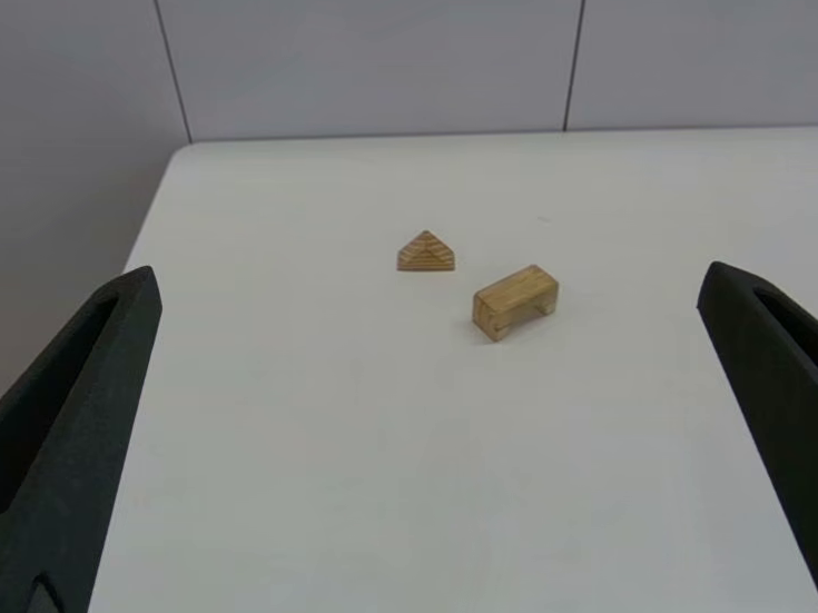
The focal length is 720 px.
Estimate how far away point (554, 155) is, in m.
0.72
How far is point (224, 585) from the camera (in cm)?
40.6
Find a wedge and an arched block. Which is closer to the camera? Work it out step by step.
Wedge: at (426, 251), depth ≈ 59.8 cm
Arched block: at (514, 303), depth ≈ 52.6 cm
Depths: 52.6 < 59.8
Closer to the camera: arched block
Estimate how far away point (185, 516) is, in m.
0.44
